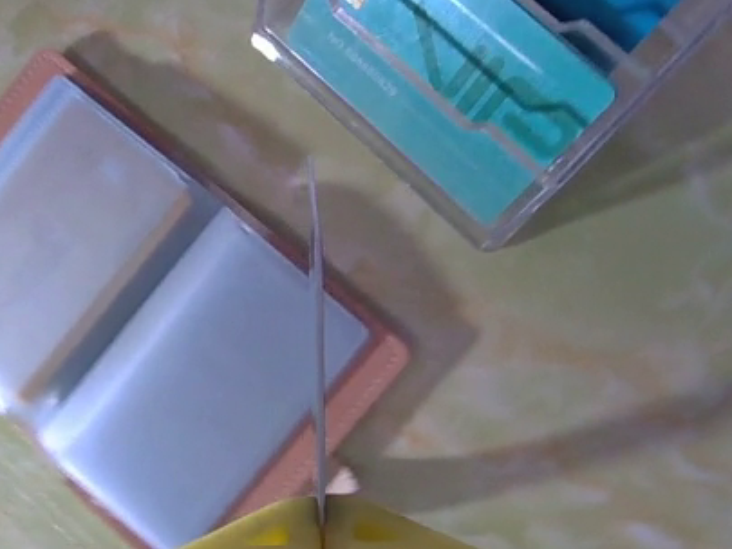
What depth would a depth sensor at the camera report for pixel 434,138? Measure in cm. Answer: 20.9
What is the distance between the camera and the teal credit card at 315,347? Measure in cm. Answer: 21.3
How far is pixel 505,35 to the teal credit card at 315,347? Measure in cm. Answer: 10.3
Length of the straight line joining pixel 96,282 and pixel 194,376? Measure in cm. Answer: 4.3
For this image, determine the depth of pixel 257,418. Measure in cm. Answer: 21.2
